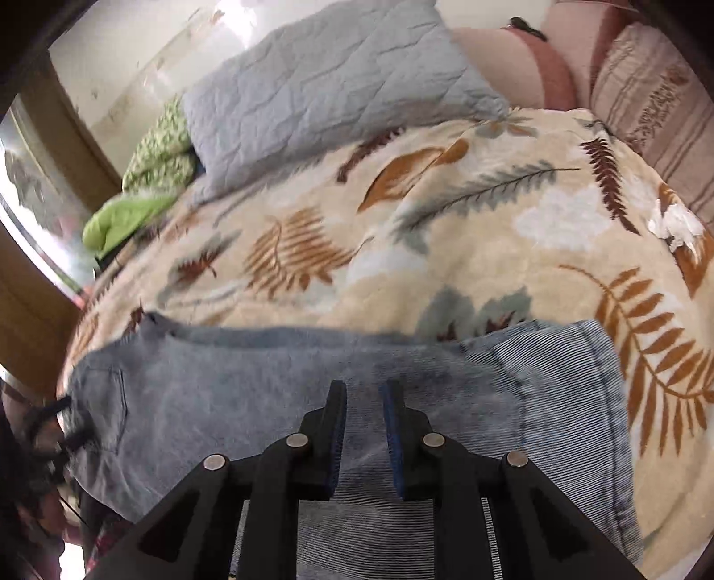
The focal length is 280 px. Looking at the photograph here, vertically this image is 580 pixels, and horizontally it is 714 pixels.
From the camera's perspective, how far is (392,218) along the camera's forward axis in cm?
21.7

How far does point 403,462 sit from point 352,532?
0.194 ft

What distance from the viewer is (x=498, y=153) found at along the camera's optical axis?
0.916ft

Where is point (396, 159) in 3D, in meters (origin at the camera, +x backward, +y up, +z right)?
(-0.331, 0.214, 0.047)

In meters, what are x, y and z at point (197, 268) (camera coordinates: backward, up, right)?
(-0.335, 0.066, -0.234)

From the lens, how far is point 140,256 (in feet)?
1.585

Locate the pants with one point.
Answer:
(313, 402)

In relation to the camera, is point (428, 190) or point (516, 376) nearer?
point (516, 376)

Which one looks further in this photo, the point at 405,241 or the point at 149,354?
the point at 149,354

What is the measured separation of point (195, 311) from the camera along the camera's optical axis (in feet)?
0.904

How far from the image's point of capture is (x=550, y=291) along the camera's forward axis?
0.163m

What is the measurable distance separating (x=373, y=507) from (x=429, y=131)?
0.467 metres

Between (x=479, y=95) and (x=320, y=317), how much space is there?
1.427 ft

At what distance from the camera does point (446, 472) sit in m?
0.063

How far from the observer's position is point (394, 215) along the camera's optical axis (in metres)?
0.218

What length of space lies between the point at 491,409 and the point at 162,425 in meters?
0.249

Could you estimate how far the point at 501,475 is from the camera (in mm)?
62

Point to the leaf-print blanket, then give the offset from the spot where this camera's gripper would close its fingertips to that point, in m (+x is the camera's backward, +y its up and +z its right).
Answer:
[446, 232], offset (-0.081, 0.104, 0.068)

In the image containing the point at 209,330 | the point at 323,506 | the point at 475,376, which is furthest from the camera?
the point at 209,330
